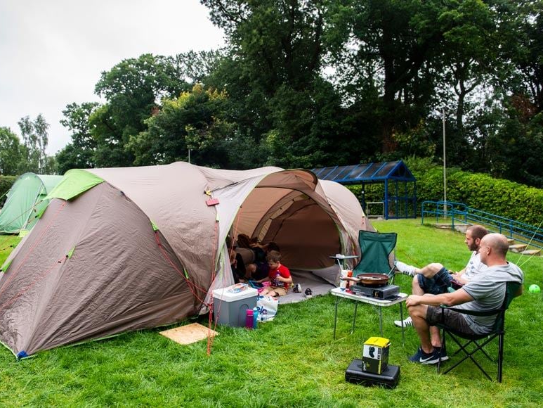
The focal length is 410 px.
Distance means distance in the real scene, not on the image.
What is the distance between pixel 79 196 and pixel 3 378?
222 centimetres

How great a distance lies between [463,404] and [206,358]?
7.14 feet

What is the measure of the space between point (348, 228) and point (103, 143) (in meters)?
30.5

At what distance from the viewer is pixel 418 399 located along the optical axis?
3142mm

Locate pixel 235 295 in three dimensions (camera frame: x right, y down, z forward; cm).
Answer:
(-41, 104, 470)

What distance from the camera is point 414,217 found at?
16.2 meters

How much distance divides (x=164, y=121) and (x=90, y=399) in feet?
73.9

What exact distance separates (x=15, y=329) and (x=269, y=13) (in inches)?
786

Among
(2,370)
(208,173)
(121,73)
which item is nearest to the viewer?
(2,370)

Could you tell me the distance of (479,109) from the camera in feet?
70.6

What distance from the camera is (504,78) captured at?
59.7ft

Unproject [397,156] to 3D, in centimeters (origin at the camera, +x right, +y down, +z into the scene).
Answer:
(583, -220, 1918)

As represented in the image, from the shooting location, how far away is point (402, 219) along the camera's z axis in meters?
15.3

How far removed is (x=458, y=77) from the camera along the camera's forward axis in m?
20.7

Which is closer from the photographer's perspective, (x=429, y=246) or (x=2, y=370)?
(x=2, y=370)

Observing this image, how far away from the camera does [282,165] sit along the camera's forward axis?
70.2 ft

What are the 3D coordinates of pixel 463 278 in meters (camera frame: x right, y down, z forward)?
(2.11, 0.81, 4.54)

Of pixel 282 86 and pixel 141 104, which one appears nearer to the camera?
pixel 282 86

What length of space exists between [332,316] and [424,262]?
3835mm

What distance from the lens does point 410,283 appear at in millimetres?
6745

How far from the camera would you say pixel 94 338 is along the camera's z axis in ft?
13.5

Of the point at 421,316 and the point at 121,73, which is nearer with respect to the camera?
the point at 421,316

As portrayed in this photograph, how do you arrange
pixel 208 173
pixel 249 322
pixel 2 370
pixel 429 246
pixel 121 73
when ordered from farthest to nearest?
pixel 121 73
pixel 429 246
pixel 208 173
pixel 249 322
pixel 2 370
